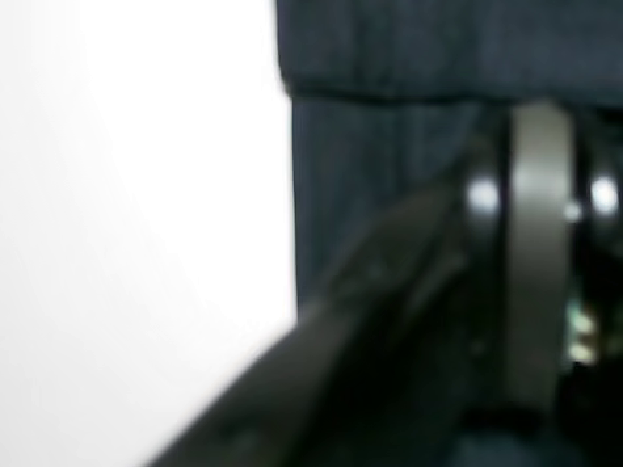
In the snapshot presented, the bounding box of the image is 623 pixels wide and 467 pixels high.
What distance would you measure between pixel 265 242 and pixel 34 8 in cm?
6.0

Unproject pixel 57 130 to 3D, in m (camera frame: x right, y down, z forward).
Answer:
(-0.042, -0.018, 0.142)

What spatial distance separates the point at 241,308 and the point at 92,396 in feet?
0.091

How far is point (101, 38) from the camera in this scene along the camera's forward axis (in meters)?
0.141

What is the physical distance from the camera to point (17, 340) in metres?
0.139

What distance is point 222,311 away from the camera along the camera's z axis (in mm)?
129

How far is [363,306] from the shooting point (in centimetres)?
7.8

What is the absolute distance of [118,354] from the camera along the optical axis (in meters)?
0.133

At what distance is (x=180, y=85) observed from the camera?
0.136 meters

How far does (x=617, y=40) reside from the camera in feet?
0.345

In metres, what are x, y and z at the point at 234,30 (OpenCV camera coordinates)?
(-0.013, -0.036, 0.135)

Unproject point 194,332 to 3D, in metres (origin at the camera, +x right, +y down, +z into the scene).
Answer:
(-0.018, 0.016, 0.130)

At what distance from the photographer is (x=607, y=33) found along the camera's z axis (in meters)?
0.105

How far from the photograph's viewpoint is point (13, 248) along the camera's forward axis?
0.142 metres
